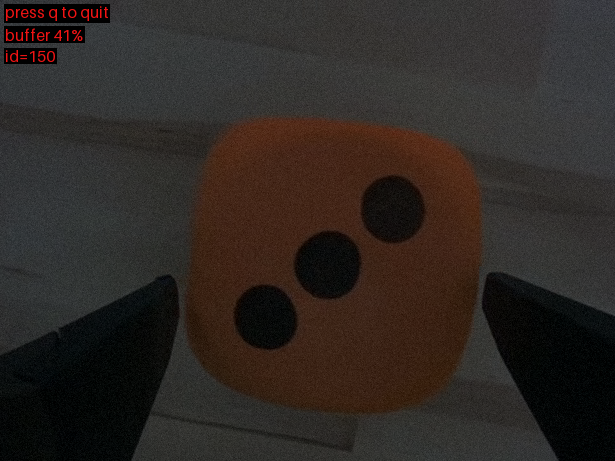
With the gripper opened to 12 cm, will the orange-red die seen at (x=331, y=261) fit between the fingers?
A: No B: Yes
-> B
